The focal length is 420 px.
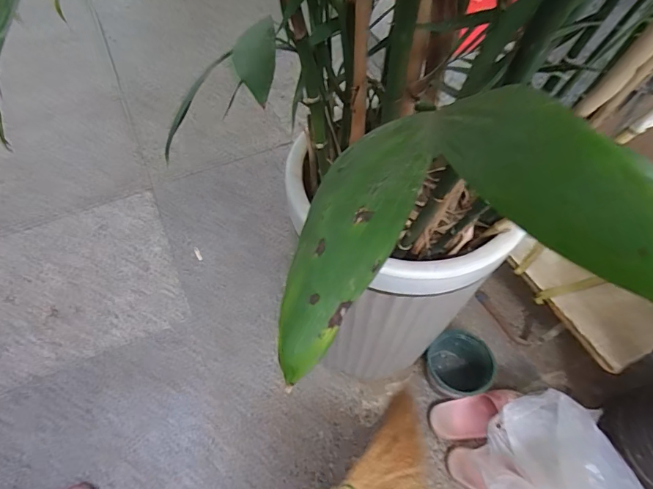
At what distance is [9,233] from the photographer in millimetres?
1224

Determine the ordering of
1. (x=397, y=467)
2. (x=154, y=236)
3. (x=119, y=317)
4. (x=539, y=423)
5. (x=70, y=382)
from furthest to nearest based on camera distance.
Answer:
(x=154, y=236) > (x=119, y=317) > (x=70, y=382) > (x=539, y=423) > (x=397, y=467)

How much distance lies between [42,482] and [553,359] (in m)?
1.24

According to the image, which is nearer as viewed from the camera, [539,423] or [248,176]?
[539,423]

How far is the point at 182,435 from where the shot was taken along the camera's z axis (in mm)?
936

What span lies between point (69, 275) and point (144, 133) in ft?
2.01

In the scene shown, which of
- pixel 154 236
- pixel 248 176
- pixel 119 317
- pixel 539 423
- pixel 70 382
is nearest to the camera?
pixel 539 423

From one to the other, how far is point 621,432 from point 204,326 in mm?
931

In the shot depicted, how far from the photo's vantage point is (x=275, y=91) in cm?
158.5

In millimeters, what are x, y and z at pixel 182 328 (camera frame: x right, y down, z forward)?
(-378, 220, 1078)

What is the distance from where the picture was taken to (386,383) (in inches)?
40.66

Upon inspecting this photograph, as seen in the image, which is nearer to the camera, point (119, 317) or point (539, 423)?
point (539, 423)

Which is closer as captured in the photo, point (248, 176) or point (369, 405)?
point (369, 405)

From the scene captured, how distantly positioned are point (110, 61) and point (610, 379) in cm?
198.2

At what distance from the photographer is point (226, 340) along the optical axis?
106.6 cm

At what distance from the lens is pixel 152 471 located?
0.89 metres

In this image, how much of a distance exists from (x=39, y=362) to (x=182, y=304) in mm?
374

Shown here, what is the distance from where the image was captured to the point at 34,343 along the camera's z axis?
1.04 metres

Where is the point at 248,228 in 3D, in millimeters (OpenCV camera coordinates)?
(-238, -51, 1264)

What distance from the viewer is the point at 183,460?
91.2 centimetres

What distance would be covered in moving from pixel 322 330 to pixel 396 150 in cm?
10.6

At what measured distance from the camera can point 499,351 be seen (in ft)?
3.57

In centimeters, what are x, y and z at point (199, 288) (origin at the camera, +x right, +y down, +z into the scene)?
(-35.5, 12.1, 115.1)
